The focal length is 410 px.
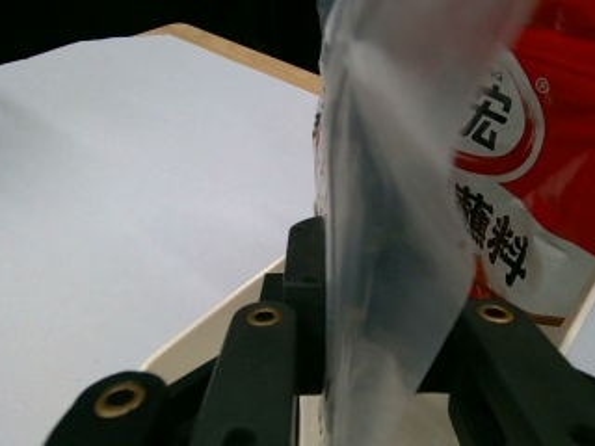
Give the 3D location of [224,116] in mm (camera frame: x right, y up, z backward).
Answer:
(-82, 120, -459)

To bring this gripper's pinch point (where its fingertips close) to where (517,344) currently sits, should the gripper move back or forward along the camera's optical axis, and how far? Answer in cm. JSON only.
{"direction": "back", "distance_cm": 4.9}

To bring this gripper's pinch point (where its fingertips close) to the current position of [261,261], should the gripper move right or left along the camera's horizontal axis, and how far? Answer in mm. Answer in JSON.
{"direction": "left", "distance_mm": 42}

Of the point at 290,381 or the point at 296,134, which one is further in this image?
the point at 296,134

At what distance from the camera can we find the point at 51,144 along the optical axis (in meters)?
0.424

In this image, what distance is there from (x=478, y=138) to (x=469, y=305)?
0.104 metres

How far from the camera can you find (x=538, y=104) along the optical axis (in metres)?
0.134

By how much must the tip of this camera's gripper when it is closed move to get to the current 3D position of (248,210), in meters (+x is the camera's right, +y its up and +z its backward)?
(-0.056, 0.017, -0.237)

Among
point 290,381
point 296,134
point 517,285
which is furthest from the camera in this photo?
point 296,134

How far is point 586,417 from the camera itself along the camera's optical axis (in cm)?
4.8

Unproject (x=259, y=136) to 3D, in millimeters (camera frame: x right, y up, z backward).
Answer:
(-40, 91, -430)

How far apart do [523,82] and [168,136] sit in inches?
14.45

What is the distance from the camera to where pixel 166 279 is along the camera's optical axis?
0.978ft

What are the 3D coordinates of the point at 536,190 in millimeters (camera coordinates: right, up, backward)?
(88, 12, -144)

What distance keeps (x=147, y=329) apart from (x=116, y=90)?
13.92 inches

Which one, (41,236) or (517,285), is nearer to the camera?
(517,285)

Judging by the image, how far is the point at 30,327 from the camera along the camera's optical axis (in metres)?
0.273

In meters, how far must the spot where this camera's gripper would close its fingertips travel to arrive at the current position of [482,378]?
0.056

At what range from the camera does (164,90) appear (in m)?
0.505

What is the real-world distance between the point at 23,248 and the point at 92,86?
271 millimetres

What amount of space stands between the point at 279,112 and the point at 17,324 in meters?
0.317

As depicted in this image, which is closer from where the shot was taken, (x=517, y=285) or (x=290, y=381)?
(x=290, y=381)

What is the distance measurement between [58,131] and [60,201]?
0.398 feet

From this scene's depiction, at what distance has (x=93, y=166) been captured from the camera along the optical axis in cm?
39.7

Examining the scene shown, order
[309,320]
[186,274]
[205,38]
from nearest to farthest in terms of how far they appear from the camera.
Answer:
[309,320] < [186,274] < [205,38]

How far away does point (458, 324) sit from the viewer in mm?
73

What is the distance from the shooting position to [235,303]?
0.732 feet
